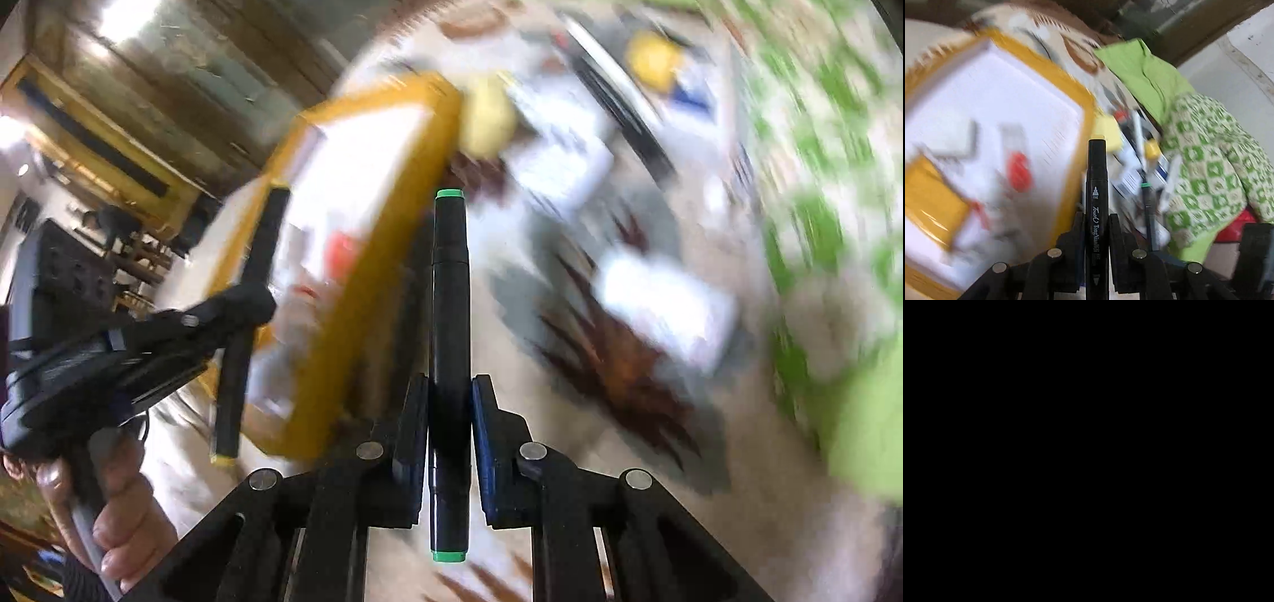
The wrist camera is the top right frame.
Is the green cloth seen at (1143, 70) more than 0.24 m from where the picture was taken? True or false?
Answer:
true
camera to the white block seen at (953, 139) distance pls
Tell me briefly.
Answer:
About 0.142 m from the camera.
Check whether the distance from the camera to the point at (1074, 33) exceeds 0.37 m. True or false?
Answer:
true
quick check: the green checked garment seen at (1217, 165) or the point at (1050, 109) closer to cam? Tell me briefly.
Answer:
The point at (1050, 109) sits closer.
Work out how far the point at (1203, 130) is from the camera's viewpoint. Tell me briefly.
Answer:
That's 0.399 m.
Does the point at (1008, 240) or the point at (1119, 146) sit farther from the camera? Tell me briefly.
Answer:
That's the point at (1119, 146).
